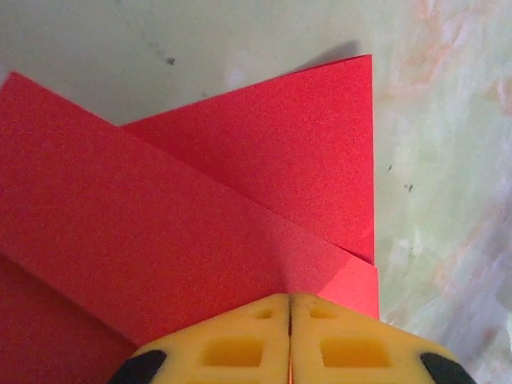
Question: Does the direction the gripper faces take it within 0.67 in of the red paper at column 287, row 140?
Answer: No

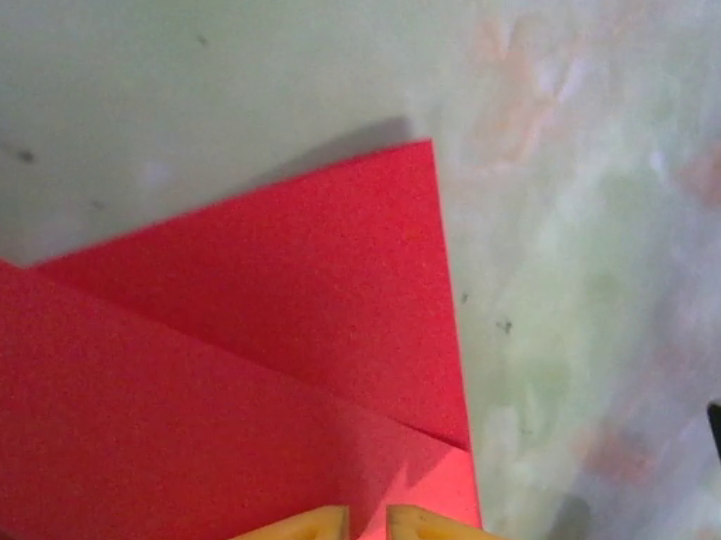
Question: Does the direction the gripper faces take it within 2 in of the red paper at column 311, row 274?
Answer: Yes

